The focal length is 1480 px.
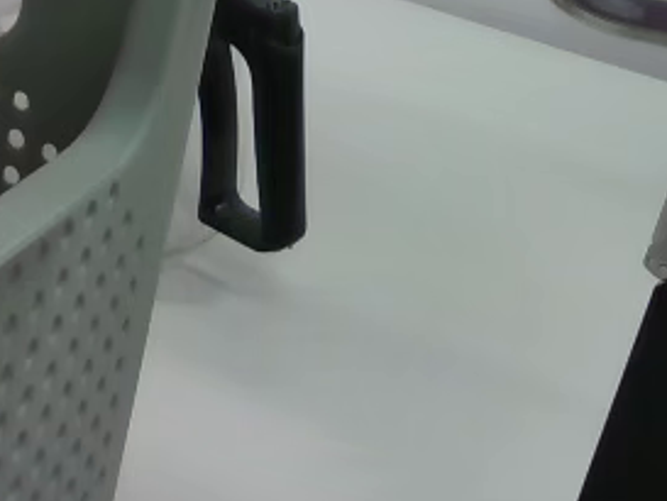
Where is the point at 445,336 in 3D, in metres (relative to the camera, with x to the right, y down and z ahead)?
(0.043, 0.033, 0.564)

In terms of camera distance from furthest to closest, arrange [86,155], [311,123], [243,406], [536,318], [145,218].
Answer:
[311,123], [536,318], [243,406], [145,218], [86,155]

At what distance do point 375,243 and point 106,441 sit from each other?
29.2cm

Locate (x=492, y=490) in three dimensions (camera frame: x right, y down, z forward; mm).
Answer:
(51, 78, 480)

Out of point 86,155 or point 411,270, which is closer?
point 86,155

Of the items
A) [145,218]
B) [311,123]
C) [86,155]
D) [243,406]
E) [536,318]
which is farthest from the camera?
[311,123]

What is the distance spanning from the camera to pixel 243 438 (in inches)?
18.85

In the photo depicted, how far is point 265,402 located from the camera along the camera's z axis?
1.640 ft

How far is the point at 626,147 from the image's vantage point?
0.781 meters

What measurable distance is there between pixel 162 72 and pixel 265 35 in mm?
245

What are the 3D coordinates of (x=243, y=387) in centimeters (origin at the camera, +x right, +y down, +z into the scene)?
(-3.1, 4.7, 50.5)

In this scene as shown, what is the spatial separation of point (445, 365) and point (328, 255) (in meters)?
0.084

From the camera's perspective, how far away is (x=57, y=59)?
36.7 cm

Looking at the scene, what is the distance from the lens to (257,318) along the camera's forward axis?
54.7 centimetres

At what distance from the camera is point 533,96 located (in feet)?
2.709

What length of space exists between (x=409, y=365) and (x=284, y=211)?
7.2 centimetres

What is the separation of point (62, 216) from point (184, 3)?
49 millimetres

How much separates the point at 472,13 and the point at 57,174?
71.6cm

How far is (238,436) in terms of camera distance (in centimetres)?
48.0

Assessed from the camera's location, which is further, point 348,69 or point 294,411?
point 348,69

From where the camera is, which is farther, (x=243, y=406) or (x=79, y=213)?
(x=243, y=406)

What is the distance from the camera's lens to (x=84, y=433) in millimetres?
322

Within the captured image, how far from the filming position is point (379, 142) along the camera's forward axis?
0.721 metres
